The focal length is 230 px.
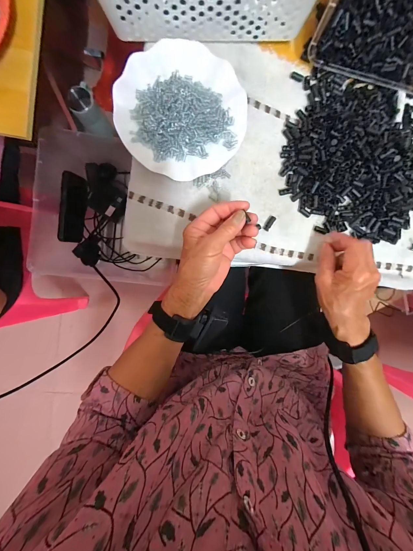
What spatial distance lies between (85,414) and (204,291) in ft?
0.700

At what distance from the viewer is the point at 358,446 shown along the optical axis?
1.128ft

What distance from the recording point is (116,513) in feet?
0.612

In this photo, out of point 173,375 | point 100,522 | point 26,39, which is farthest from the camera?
point 173,375

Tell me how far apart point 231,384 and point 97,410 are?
178 millimetres

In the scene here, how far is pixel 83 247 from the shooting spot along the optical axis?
1.966 feet

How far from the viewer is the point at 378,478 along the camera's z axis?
300mm

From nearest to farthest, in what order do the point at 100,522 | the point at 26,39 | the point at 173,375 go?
the point at 100,522 → the point at 26,39 → the point at 173,375

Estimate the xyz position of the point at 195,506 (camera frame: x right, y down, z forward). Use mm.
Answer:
(-7, 183, 202)

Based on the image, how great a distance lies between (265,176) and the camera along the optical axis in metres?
0.352

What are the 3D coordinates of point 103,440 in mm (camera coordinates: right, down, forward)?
(-113, 182, 284)

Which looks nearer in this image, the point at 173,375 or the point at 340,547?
the point at 340,547

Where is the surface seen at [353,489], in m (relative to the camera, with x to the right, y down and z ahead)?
(0.149, 0.213, 0.241)

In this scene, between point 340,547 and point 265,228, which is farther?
point 265,228

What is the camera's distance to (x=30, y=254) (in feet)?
1.651

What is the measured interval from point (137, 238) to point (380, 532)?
404 millimetres

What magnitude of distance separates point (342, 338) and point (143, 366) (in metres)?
0.272

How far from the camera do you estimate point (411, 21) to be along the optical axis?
29.6 cm

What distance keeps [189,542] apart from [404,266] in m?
0.443

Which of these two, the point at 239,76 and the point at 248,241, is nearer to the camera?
the point at 248,241

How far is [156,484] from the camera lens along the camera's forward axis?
21.8cm

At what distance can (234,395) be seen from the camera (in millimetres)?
343

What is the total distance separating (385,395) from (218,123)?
455 mm
